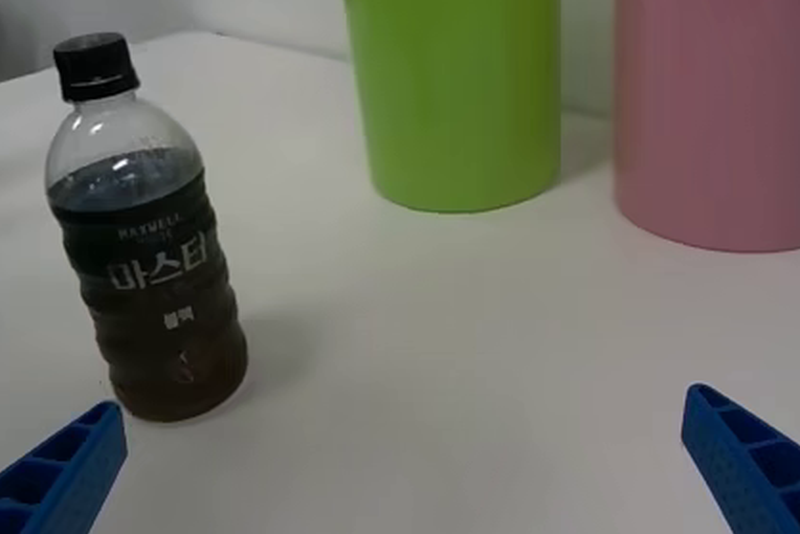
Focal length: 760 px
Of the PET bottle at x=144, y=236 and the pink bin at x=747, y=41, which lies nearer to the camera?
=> The PET bottle.
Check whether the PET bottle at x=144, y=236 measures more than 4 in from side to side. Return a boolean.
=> False
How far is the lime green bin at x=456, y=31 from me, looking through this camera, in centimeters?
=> 47.1 cm.
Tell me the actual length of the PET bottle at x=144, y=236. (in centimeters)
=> 18.6 cm.
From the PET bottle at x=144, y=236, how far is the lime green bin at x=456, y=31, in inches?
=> 9.5 in.
